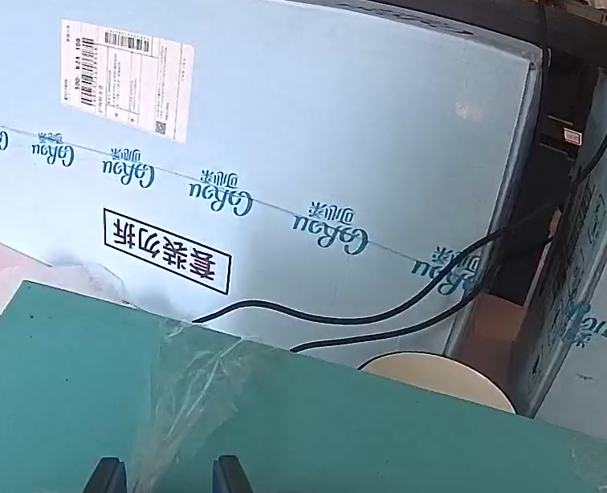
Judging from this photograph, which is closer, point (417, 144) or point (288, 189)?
point (417, 144)

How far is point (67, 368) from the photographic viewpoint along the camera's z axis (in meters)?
0.171

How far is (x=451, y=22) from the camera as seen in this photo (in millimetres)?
373

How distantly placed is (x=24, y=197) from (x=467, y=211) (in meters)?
0.385

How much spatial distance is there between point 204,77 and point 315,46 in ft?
0.272

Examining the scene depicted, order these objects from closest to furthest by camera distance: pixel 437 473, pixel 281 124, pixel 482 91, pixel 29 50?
1. pixel 437 473
2. pixel 482 91
3. pixel 281 124
4. pixel 29 50

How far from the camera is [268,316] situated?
1.400 ft

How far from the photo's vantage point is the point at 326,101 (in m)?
0.347

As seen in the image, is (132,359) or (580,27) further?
(580,27)

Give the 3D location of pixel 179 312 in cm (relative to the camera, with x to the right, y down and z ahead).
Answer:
(-9.8, 5.2, 46.9)

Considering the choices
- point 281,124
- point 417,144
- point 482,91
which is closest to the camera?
point 482,91

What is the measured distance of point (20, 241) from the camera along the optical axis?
532mm

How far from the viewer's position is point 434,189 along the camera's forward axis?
13.28 inches

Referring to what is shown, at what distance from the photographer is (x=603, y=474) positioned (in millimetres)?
189

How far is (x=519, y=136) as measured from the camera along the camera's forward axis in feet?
0.994

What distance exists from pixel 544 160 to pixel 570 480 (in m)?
0.364

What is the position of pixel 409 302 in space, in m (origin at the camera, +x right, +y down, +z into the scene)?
(0.065, 0.032, 0.361)

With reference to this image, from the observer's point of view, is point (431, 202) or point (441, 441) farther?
point (431, 202)

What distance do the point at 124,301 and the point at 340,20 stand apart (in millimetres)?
299

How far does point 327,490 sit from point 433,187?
8.41 inches

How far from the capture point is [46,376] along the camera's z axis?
16.6 centimetres

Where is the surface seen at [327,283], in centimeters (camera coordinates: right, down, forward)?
(1.6, 2.4, 39.5)

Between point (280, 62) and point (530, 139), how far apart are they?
0.151 meters
